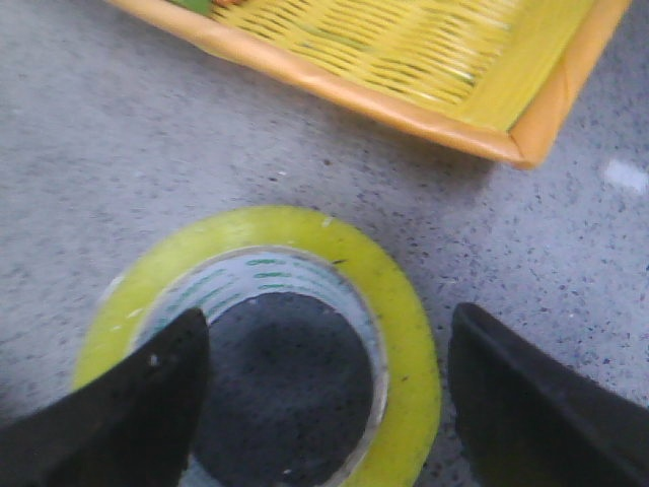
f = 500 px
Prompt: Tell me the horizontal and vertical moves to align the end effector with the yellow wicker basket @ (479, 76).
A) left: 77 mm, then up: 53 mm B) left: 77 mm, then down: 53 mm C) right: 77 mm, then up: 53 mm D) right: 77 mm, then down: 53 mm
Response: C) right: 77 mm, then up: 53 mm

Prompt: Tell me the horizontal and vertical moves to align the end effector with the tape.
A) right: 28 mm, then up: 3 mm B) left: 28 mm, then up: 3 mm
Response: B) left: 28 mm, then up: 3 mm

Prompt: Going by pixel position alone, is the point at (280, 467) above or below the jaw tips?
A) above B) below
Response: B) below

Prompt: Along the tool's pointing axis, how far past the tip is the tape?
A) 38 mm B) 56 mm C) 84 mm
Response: B) 56 mm

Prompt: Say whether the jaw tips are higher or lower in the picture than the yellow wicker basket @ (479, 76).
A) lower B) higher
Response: A) lower

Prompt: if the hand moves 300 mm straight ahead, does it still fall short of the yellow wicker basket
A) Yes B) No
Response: B) No

